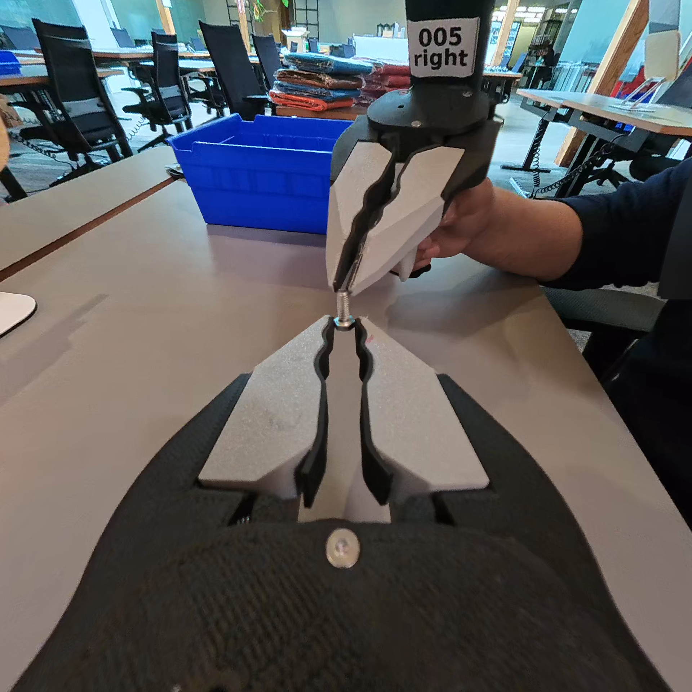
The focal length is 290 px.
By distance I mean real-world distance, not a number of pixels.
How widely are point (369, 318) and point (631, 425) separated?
10.48 inches

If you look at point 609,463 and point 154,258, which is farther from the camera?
point 154,258

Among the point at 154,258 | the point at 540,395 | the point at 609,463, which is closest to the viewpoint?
the point at 609,463

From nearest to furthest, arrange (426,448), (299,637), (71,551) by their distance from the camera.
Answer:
1. (299,637)
2. (426,448)
3. (71,551)

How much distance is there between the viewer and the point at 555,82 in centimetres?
471.6

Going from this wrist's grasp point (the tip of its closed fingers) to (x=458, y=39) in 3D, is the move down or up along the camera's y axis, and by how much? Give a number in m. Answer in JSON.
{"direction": "up", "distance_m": 0.153}

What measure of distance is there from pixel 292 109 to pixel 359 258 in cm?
178.9

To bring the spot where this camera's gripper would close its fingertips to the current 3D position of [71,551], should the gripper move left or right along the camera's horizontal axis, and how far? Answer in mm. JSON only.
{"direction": "left", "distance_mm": 139}

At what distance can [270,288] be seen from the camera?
31.5 centimetres

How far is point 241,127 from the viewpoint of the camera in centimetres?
49.4

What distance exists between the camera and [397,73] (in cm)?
146.9

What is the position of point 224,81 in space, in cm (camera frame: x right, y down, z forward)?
(-71.5, -156.0, 171.1)

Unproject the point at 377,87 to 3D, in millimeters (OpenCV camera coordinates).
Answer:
(164, -1332, 1494)

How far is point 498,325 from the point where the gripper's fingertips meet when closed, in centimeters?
19.9

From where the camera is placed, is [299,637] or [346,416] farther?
[346,416]

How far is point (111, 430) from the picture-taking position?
0.194 m

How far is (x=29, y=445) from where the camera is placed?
0.607 feet

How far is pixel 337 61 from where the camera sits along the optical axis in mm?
1297

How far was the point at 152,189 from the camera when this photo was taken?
51.3 cm

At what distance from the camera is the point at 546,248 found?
11.99 inches

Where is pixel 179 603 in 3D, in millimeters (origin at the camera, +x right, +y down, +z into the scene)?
(-25, 39, 43)

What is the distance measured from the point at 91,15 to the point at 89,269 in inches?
308.14

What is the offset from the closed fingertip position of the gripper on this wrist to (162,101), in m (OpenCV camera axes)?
(-1.768, -2.339, 2.638)

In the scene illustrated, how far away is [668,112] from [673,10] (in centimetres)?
48.7

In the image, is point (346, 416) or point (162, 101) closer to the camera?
point (346, 416)

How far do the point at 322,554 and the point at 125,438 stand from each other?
0.200 metres

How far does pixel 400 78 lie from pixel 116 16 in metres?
6.791
